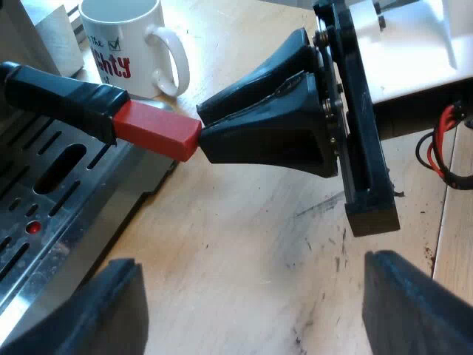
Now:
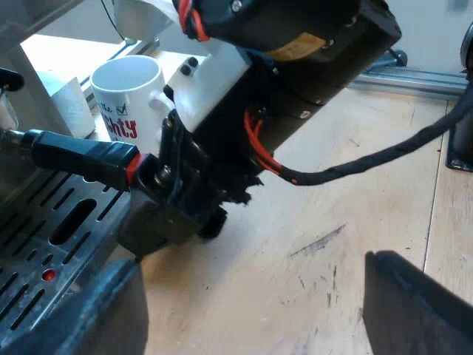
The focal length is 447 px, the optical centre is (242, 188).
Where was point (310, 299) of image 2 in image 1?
[317, 263]
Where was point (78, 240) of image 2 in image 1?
[67, 190]
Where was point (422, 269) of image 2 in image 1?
[437, 235]
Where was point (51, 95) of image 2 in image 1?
[35, 24]
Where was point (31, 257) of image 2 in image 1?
[13, 207]
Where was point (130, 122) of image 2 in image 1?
[123, 59]
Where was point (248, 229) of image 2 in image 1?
[252, 185]
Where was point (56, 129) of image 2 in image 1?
[39, 64]
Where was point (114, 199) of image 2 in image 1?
[106, 146]
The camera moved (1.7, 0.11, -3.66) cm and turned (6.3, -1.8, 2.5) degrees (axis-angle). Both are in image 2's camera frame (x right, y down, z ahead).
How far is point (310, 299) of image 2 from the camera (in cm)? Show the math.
Same point in image 1: (317, 263)
Lens distortion: small
Without the rotation = (317, 263) rotated by (-6.3, 1.8, -2.5) degrees = (338, 311)
Shift in x = 338 - 310 = 28 px
Pixels from centre = 338 - 242 = 96 px
Depth = (focal length * move right - pixels from centre * move ahead) / shift = (447 * 1.7 - 96 * (-3.66)) / 28 = (759.9 - (-351.36)) / 28 = 1111.26 / 28 = 39.7 cm
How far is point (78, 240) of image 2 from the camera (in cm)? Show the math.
Same point in image 1: (67, 190)
Lens distortion: small
Without the rotation = (67, 190) rotated by (-6.3, 1.8, -2.5) degrees = (83, 246)
Shift in y = 246 - 240 = 6 px, too small to triangulate
Estimated depth: about 38.1 cm
